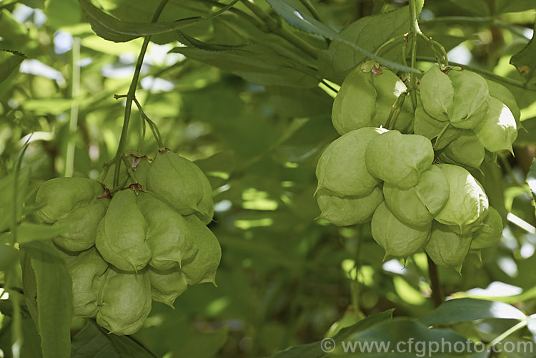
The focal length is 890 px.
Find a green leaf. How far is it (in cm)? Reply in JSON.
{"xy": [253, 64], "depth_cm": 54.5}
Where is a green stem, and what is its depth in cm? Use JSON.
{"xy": [73, 109], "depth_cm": 72.0}
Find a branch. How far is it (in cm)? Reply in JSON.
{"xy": [434, 283], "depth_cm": 62.4}
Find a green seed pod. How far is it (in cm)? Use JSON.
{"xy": [123, 233], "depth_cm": 47.3}
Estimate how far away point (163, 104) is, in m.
0.85
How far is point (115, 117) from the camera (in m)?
0.88
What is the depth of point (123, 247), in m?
0.47
